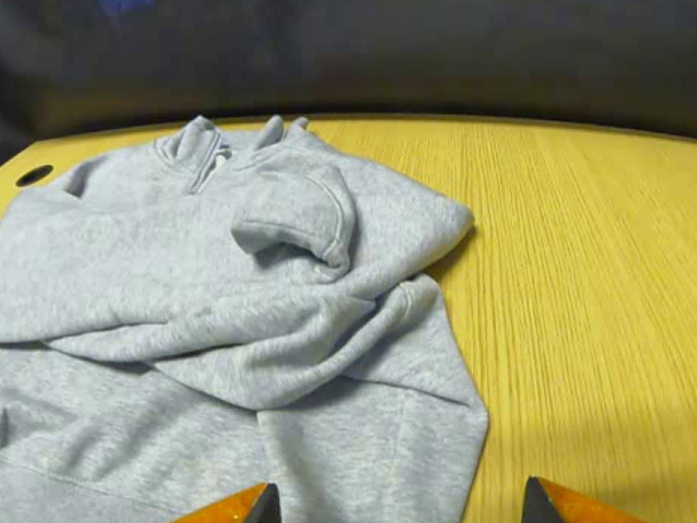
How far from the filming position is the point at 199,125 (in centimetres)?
50.7

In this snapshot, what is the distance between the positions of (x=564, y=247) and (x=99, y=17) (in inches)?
24.49

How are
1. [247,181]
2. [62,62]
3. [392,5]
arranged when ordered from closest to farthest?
[247,181] → [392,5] → [62,62]

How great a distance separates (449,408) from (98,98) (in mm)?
649

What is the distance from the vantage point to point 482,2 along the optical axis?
44.5 cm

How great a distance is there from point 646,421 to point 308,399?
0.599ft

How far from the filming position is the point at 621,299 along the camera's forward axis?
286 millimetres

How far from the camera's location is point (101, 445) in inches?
8.28

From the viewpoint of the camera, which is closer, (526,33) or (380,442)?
(380,442)

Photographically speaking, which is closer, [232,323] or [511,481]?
[511,481]

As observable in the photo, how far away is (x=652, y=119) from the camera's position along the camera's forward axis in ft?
1.62

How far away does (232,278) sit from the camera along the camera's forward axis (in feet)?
0.95

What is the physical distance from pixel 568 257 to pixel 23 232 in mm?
422

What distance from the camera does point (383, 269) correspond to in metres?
0.28

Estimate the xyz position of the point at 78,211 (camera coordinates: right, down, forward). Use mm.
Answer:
(-218, -49, 343)

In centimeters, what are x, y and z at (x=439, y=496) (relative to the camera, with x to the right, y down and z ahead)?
(3.8, 11.7, 18.6)

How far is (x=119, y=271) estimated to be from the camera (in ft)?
0.98

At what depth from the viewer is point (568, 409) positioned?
22.4 cm

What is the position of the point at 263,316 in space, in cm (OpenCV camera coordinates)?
(-4.3, 3.1, 24.1)

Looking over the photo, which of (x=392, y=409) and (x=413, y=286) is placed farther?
(x=413, y=286)

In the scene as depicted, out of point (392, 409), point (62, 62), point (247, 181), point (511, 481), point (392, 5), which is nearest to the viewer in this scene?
point (511, 481)

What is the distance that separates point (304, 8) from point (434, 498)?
54.4cm

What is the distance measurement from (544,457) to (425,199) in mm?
214
